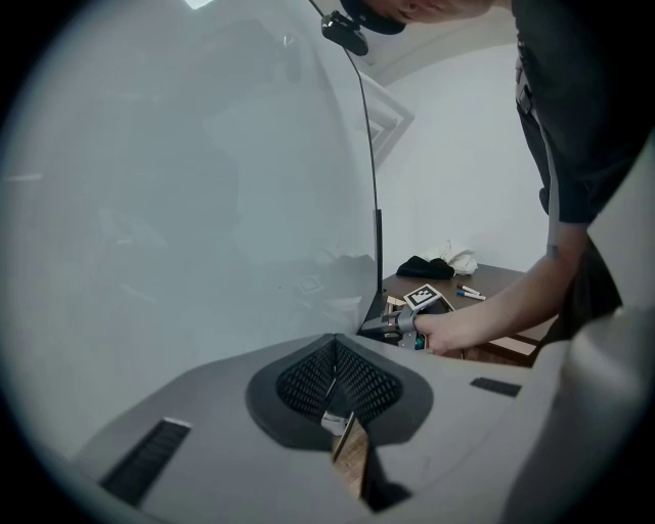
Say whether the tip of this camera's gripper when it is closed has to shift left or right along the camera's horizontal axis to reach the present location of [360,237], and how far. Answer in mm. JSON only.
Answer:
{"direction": "right", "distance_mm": 68}

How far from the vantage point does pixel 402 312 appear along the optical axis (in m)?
0.291

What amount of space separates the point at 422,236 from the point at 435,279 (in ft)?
2.042

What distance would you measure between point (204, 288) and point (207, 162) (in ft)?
0.257

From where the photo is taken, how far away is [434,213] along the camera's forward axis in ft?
3.842

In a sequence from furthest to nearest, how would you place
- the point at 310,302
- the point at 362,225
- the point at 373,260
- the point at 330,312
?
the point at 373,260 > the point at 362,225 > the point at 330,312 > the point at 310,302

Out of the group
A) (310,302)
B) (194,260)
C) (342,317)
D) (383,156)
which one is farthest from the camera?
(383,156)

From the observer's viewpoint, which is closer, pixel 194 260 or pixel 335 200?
pixel 194 260

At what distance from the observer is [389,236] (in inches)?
62.64

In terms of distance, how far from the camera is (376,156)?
1455 millimetres

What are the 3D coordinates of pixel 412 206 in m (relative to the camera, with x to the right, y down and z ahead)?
(0.781, -0.512, 1.313)

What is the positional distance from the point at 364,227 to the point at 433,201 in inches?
46.06

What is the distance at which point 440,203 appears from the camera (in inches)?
43.50

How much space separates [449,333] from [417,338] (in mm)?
62

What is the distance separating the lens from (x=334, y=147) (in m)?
0.227

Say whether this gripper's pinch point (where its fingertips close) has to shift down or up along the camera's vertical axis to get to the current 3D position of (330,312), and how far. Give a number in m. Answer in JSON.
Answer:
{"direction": "down", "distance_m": 0.028}

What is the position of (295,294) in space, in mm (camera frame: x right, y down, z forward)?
(-37, 36, 158)

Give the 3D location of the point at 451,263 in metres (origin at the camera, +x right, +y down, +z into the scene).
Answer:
(0.788, 0.020, 0.850)

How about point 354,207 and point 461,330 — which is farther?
point 354,207

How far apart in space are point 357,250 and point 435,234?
1230 mm

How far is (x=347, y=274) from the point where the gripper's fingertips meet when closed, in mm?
194

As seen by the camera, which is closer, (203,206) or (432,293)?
(203,206)

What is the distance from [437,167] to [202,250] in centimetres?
158.2

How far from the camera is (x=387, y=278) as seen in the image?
0.956m

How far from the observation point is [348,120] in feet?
0.939

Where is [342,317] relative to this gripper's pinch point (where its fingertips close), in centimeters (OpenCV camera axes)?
(1.5, 5.6, 17.4)

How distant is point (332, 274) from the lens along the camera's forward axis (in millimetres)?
238
